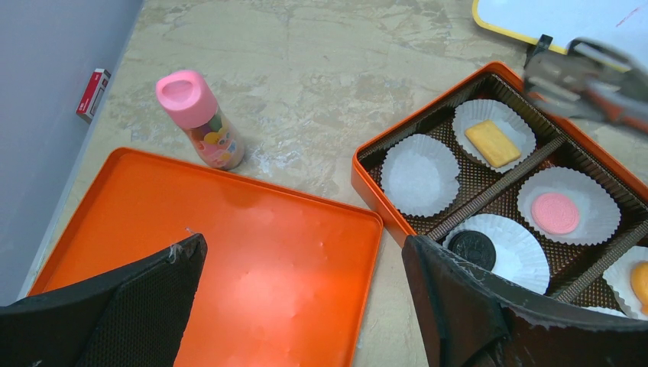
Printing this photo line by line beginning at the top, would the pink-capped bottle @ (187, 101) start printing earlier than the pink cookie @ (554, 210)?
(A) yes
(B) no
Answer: (A)
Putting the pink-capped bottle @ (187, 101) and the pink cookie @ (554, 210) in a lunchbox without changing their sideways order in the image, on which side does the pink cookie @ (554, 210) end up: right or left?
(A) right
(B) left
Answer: (A)
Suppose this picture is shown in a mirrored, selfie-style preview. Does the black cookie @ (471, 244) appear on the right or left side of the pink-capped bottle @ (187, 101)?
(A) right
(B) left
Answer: (B)
